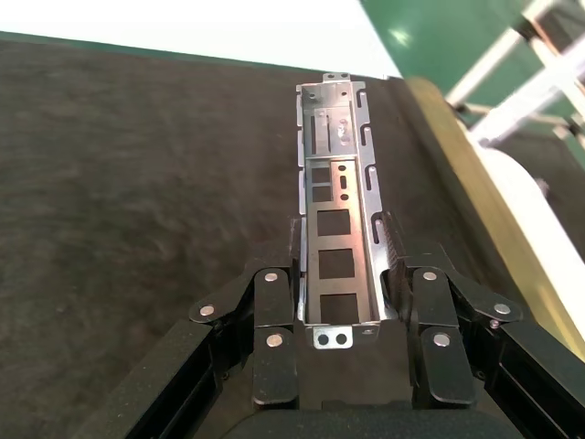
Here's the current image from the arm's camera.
- farther object (pixel (187, 112) | pixel (581, 222)): Pixel (581, 222)
- depth at the black container located at (95, 183): 22 cm
- farther target (pixel (281, 261), pixel (172, 101)): Pixel (172, 101)
- nearer to lens (pixel (439, 188) / pixel (238, 230)): Pixel (238, 230)
